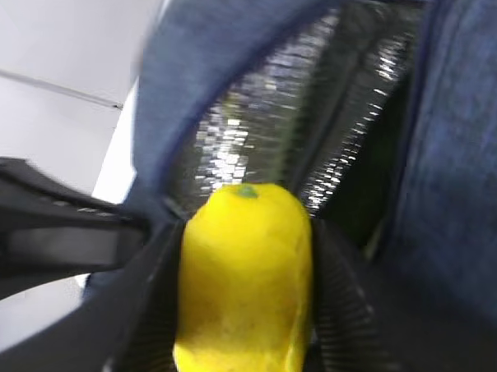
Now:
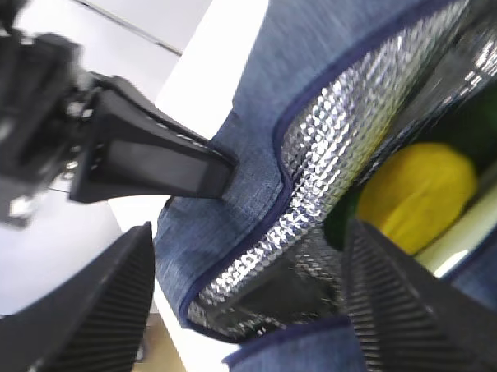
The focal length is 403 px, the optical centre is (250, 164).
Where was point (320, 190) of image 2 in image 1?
hidden
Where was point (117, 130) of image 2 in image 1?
[5, 221]
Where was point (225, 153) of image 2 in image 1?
[135, 217]
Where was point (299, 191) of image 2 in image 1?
hidden
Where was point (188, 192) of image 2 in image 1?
[105, 265]
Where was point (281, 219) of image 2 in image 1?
hidden
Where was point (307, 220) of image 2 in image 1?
hidden
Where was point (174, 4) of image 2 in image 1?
[113, 62]
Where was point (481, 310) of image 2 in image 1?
on the gripper
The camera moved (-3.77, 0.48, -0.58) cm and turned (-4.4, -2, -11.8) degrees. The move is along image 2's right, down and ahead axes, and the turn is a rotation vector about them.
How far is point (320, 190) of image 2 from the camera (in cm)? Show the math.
In image 1: hidden, so can't triangulate
Depth ≈ 17.7 cm
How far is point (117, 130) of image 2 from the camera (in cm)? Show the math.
In image 1: (5, 221)
Lens distortion: small
Corrected for the turn = (5, 221) rotated by (4.4, 2, 11.8) degrees = (21, 141)
Shift in x = 21 - 117 = -96 px
Pixels from centre = 21 - 250 = -229 px
Depth = (focal length · move right - pixels from centre · move ahead) / shift = (403 · (-3.77) - (-229) · (-0.58)) / (-96) = (-1519.31 - 132.82) / (-96) = -1652.13 / (-96) = 17.2 cm
